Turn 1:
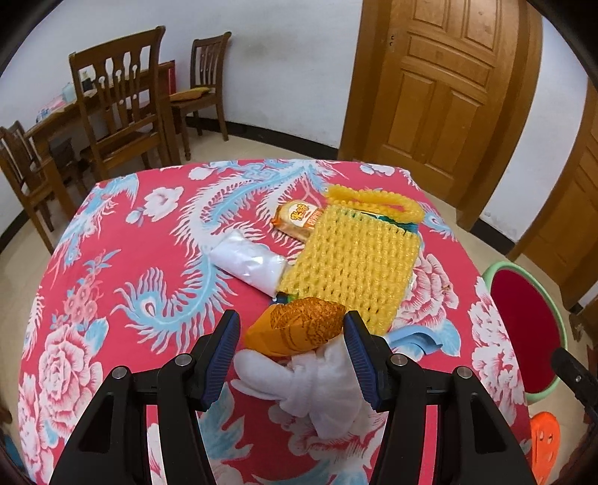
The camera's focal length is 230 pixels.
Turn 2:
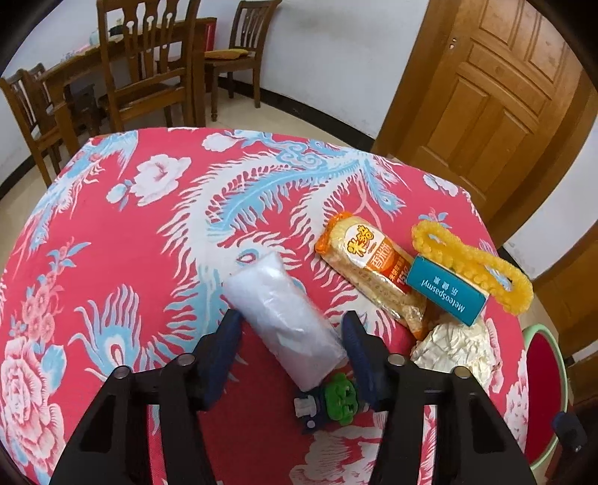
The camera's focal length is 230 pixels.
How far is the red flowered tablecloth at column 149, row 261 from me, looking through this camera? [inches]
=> approximately 5.3 in
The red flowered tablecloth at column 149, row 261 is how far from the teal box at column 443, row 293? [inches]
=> approximately 7.2 in
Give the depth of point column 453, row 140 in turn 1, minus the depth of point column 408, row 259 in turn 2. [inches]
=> 35.5 in
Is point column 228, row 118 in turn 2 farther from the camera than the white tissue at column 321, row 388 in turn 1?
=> yes
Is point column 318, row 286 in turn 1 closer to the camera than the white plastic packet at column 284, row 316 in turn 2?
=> no
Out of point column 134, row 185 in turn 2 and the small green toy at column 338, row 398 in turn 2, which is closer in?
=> the small green toy at column 338, row 398 in turn 2
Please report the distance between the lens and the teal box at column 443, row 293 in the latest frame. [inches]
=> approximately 4.1 in
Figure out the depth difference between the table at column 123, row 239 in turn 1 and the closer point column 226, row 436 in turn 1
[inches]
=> approximately 4.1 in
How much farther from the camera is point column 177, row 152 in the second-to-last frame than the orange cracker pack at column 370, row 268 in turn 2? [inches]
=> 41.4 in
